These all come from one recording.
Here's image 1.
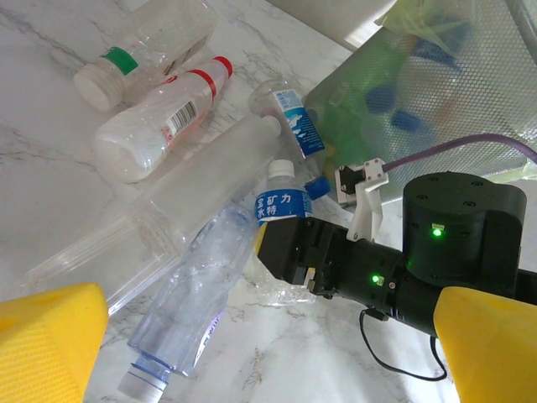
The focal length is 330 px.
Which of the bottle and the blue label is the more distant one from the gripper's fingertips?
the bottle
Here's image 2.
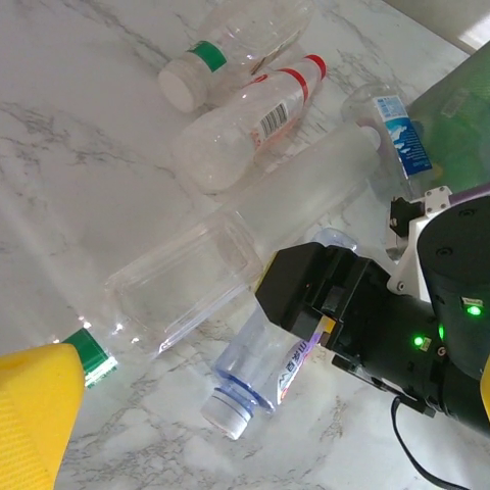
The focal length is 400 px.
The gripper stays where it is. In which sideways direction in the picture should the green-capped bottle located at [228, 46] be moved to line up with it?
right
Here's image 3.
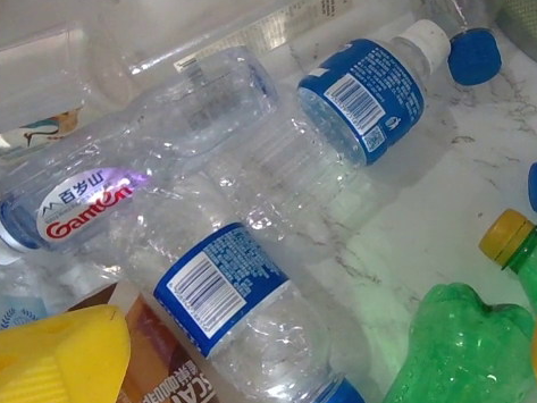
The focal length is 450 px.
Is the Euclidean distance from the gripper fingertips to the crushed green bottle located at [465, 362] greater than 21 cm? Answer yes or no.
no
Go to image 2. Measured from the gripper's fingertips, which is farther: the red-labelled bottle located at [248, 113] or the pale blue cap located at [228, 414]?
the red-labelled bottle
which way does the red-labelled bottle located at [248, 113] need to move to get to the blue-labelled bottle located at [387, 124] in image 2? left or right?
right
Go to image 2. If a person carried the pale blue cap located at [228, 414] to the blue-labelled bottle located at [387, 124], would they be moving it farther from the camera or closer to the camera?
farther
